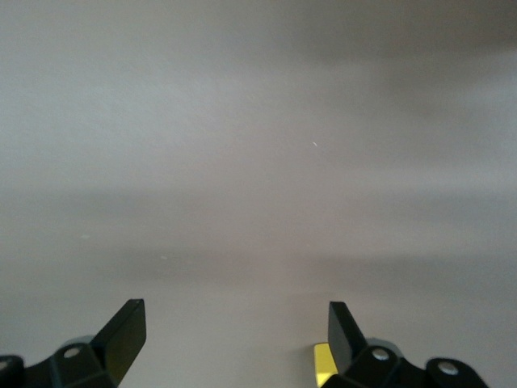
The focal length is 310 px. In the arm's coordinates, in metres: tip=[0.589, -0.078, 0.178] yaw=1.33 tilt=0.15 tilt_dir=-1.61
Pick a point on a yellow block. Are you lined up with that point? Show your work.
Yellow block: pixel (324, 361)
Where the gripper would land: (272, 227)
Offset right in the picture ≈ 0.056 m
Offset up in the picture ≈ -0.136 m
Picture right, in the arm's axes = (cos(yaw), sin(yaw)) = (cos(1.33), sin(1.33)) = (0.238, 0.971)
Picture up, in the arm's axes = (-sin(yaw), cos(yaw)) = (-0.971, 0.238)
Move = offset right * picture right + offset up * picture up = 0.056 * (0.238, 0.971) + (-0.136) * (-0.971, 0.238) = (0.145, 0.022) m
New position = tip + move = (0.589, -0.078) + (0.145, 0.022) = (0.734, -0.056) m
Length of the move = sqrt(0.145^2 + 0.022^2) = 0.147 m
Lined up (within 0.02 m)? 0.147 >= 0.02, so no
